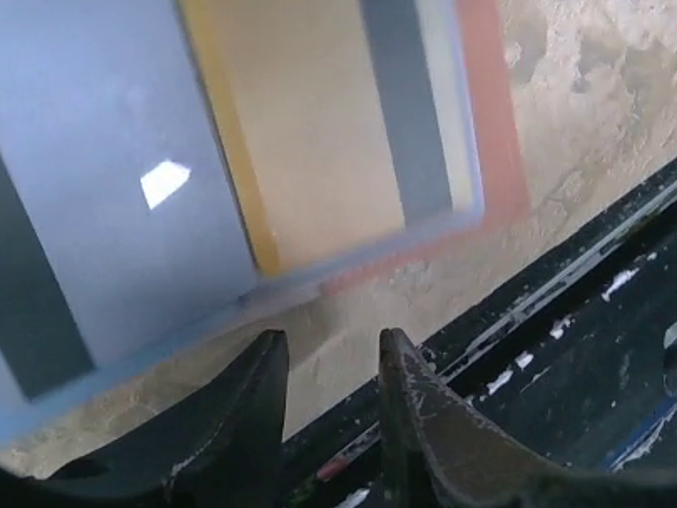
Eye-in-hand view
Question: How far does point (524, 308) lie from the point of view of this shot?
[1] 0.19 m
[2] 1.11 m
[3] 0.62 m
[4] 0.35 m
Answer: [1]

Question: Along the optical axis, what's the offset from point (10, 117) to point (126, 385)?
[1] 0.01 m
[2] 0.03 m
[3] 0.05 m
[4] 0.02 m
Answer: [2]

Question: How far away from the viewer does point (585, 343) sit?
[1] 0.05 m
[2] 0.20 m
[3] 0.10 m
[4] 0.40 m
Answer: [2]

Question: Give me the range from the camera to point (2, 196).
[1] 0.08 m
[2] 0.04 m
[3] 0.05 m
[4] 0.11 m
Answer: [4]

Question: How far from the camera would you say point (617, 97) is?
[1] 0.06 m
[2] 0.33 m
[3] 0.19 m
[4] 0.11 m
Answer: [3]

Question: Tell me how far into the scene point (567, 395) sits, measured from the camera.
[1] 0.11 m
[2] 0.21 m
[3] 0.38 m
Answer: [2]

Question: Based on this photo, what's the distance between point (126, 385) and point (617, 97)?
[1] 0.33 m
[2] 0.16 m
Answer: [2]

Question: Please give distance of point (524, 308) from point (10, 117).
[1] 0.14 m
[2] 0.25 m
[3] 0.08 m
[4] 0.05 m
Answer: [1]

